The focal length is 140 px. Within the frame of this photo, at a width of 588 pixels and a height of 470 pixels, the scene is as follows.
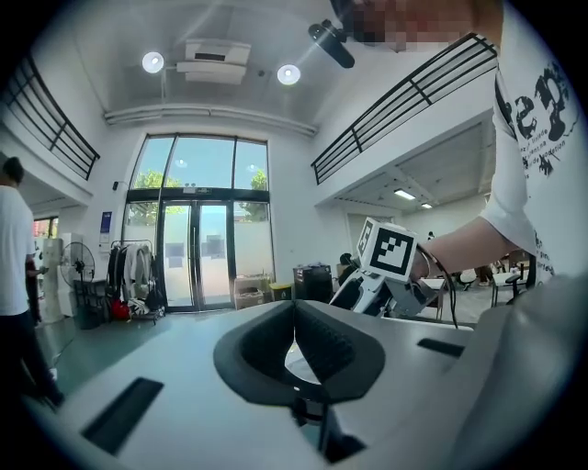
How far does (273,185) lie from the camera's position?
3.758m

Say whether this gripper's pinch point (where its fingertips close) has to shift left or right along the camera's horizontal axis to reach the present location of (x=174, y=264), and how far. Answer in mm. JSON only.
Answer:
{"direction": "left", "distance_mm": 2772}

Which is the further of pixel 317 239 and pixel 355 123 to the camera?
pixel 317 239

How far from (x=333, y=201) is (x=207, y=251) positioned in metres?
4.008

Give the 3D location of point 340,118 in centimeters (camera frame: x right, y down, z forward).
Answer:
(135.4, -331.8, 321.6)

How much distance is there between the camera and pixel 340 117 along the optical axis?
3.202 metres

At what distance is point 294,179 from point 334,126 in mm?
2050

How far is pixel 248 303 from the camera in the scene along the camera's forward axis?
2296 millimetres

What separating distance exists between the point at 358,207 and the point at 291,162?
2974mm

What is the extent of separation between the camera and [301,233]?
3.876 meters

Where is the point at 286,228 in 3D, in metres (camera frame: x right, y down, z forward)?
(-0.193, -0.153, 3.721)

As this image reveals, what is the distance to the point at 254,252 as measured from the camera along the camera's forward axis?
345.3 centimetres

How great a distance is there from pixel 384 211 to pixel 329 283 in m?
4.964

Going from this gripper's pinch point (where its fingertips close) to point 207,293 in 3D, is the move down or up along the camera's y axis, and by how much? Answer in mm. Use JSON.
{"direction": "down", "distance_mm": 1360}

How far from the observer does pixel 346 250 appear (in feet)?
14.580

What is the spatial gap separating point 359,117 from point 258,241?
4.016m

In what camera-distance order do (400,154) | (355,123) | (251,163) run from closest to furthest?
(400,154) → (355,123) → (251,163)

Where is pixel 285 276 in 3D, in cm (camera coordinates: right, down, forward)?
(-21.0, 112.3, 351.7)

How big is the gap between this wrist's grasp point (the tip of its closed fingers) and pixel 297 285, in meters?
3.013

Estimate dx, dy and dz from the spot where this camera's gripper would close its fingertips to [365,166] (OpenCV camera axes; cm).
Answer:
(152.2, -148.9, 249.2)

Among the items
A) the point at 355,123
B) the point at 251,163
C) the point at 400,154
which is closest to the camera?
the point at 400,154

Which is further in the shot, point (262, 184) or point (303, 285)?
point (262, 184)

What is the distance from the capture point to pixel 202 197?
10.070ft

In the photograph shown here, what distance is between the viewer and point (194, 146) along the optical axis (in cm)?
318.3

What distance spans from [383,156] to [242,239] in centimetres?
364.2

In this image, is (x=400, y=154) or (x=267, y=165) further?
(x=267, y=165)

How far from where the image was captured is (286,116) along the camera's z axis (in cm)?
385.5
